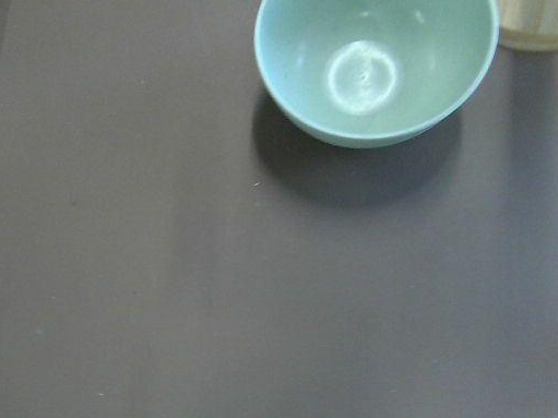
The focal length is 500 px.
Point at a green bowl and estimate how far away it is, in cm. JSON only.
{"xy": [365, 73], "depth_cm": 33.7}
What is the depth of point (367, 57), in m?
0.34
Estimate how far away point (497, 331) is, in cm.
30.5
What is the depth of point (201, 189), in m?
0.35
